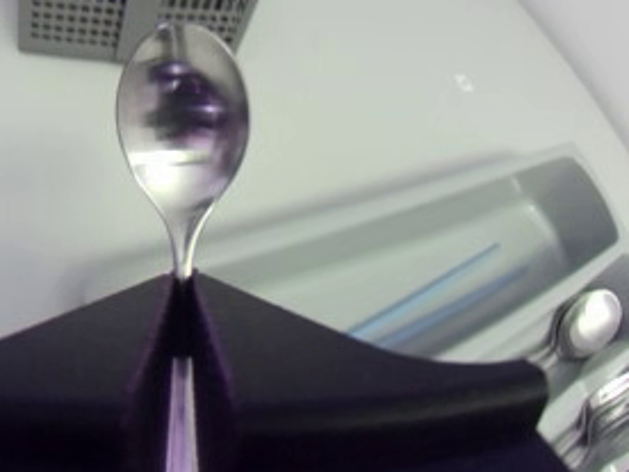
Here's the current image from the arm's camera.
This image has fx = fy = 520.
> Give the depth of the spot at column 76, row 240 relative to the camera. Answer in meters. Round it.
roughly 0.23 m
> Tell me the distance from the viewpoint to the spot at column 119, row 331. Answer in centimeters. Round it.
roughly 7 cm
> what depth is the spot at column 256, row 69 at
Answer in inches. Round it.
roughly 13 in
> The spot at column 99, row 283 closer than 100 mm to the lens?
no
